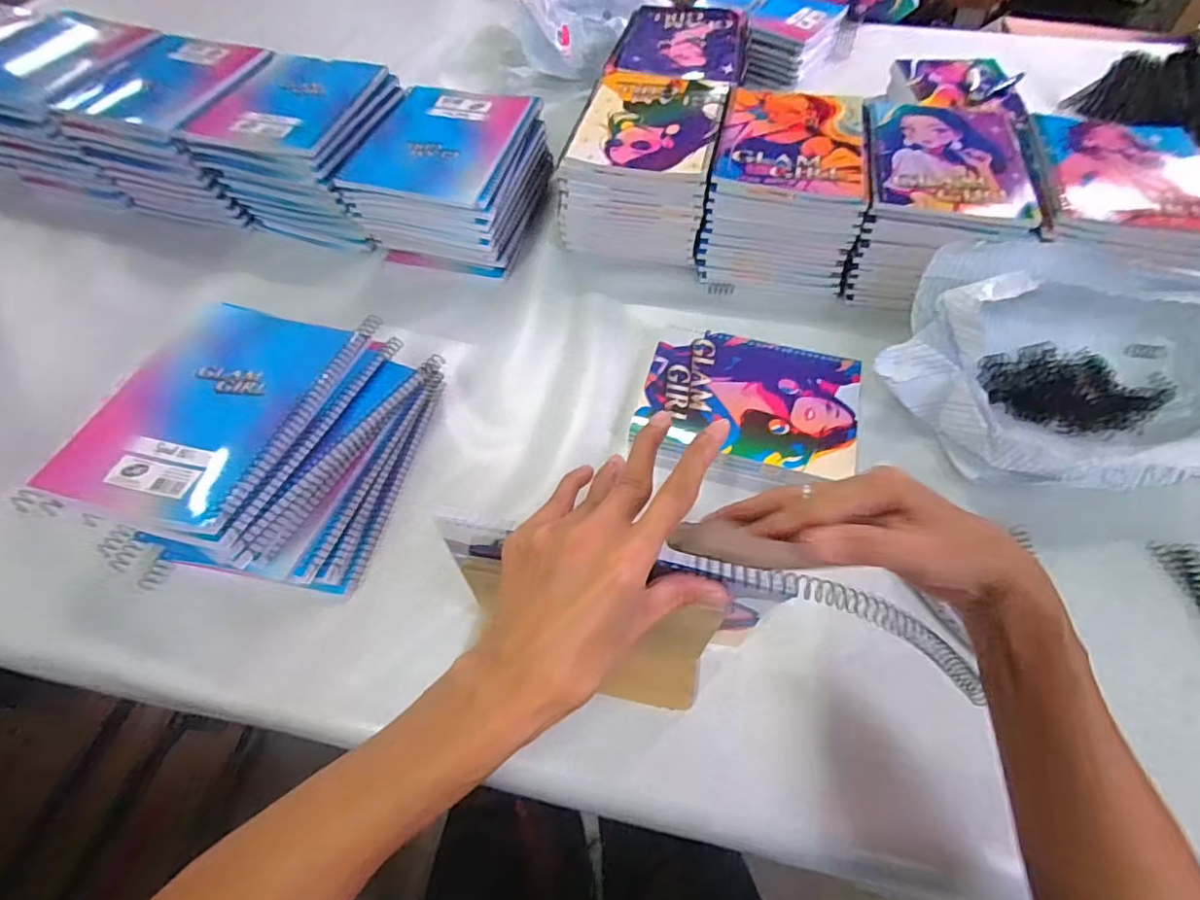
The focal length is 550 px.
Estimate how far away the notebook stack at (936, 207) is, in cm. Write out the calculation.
Edge pixels: (891, 100), (892, 311)
Real span ≈ 23.0 cm
Span in the image = √((892 - 891)² + (311 - 100)²) = 211 px
Depth = focal length × real span / span in the image = 550 × 23.0 / 211 = 60.0 cm
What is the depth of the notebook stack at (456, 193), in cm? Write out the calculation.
Edge pixels: (334, 181), (549, 181)
Real span ≈ 25.2 cm
Span in the image = 549 - 334 = 215 px
Depth = focal length × real span / span in the image = 550 × 25.2 / 215 = 64.5 cm
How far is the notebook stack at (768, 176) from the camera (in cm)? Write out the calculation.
Edge pixels: (775, 90), (775, 288)
Real span ≈ 22.4 cm
Span in the image = 288 - 90 = 198 px
Depth = focal length × real span / span in the image = 550 × 22.4 / 198 = 62.2 cm
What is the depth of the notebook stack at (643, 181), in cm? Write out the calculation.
Edge pixels: (655, 76), (617, 261)
Real span ≈ 22.3 cm
Span in the image = √((655 - 617)² + (261 - 76)²) = 189 px
Depth = focal length × real span / span in the image = 550 × 22.3 / 189 = 64.9 cm
